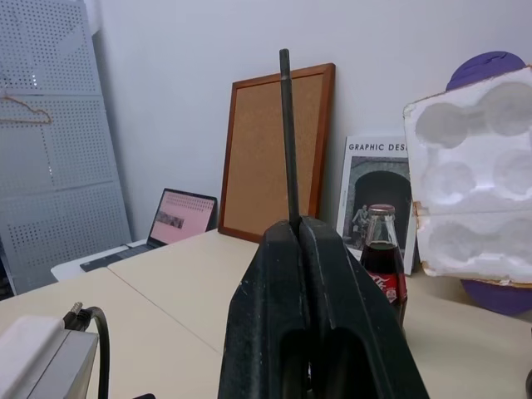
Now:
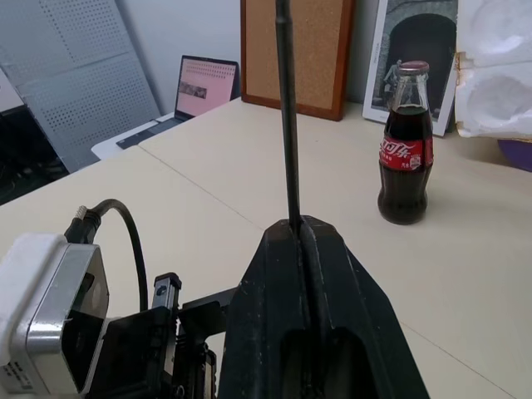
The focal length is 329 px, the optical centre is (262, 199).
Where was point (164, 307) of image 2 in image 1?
out of view
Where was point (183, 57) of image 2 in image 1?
[165, 190]
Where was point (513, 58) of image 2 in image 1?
[460, 209]
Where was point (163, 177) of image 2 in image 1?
[129, 302]
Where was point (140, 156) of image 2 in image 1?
[106, 278]
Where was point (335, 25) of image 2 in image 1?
[308, 173]
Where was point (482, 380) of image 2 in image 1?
out of view
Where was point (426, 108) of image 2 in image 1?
[396, 245]
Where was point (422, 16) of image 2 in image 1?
[380, 172]
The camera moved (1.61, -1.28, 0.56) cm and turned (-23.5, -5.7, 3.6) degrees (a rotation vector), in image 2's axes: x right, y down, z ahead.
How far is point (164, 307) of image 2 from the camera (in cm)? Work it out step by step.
Match in image 1: out of view, so can't triangulate
Estimated depth ≈ 15.0 cm
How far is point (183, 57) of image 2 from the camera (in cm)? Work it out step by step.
Match in image 1: (165, 190)
Lens distortion: small
With the camera's turn undone = (165, 190) rotated by (23.5, 5.7, -3.6) degrees = (188, 53)
Shift in x = 188 - 183 = 5 px, too small to triangulate
Estimated depth ≈ 114.7 cm
